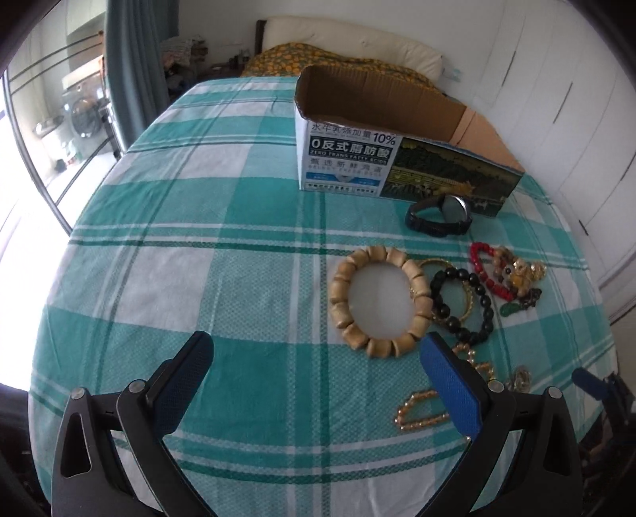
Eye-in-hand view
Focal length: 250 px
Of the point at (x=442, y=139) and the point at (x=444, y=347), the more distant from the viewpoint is the point at (x=442, y=139).
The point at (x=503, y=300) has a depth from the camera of 20.3 cm.
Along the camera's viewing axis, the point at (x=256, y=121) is 33.4 cm out.
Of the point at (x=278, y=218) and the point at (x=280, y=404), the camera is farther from the point at (x=278, y=218).
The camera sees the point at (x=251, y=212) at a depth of 22.4 cm.
